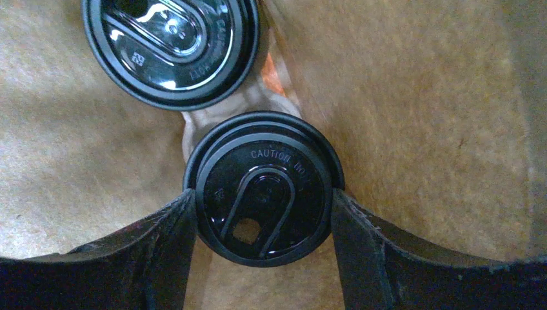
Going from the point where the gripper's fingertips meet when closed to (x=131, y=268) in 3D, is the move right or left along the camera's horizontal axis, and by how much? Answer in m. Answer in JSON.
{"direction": "left", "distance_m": 0.033}

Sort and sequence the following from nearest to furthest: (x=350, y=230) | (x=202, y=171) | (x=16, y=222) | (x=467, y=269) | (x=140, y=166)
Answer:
(x=467, y=269), (x=350, y=230), (x=202, y=171), (x=16, y=222), (x=140, y=166)

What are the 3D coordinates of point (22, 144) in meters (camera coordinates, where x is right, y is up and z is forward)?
(-0.178, 0.009, 0.195)

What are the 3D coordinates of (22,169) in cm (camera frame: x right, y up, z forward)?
(-17.9, -0.9, 19.6)

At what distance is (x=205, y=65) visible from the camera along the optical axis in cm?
14.7

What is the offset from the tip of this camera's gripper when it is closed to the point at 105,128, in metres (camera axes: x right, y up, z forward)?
(-0.134, 0.043, 0.077)

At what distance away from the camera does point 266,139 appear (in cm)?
13.3

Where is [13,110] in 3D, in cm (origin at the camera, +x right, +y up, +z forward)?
(-18.0, 3.2, 19.0)

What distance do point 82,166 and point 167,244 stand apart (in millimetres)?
168

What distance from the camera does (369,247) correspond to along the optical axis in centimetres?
9.0

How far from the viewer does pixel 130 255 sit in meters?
0.07

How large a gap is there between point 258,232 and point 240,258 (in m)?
0.02

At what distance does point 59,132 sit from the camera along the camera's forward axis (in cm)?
20.7

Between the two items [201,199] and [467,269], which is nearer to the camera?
[467,269]

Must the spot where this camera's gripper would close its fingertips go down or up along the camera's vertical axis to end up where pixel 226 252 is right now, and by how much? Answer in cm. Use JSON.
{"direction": "down", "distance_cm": 2.8}

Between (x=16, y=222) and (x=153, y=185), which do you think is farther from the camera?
(x=153, y=185)

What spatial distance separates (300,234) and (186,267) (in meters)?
0.06

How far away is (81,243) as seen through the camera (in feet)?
0.72

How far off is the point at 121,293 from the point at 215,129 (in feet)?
0.27

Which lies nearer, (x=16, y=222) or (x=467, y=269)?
(x=467, y=269)

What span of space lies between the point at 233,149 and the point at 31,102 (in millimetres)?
169

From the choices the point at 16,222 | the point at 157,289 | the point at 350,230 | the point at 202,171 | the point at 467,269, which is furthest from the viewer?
the point at 16,222

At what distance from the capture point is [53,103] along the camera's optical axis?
0.20 metres

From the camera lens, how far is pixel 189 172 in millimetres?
139

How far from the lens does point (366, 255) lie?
9.3cm

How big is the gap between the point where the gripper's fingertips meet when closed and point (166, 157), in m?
0.15

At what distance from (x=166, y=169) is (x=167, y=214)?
166mm
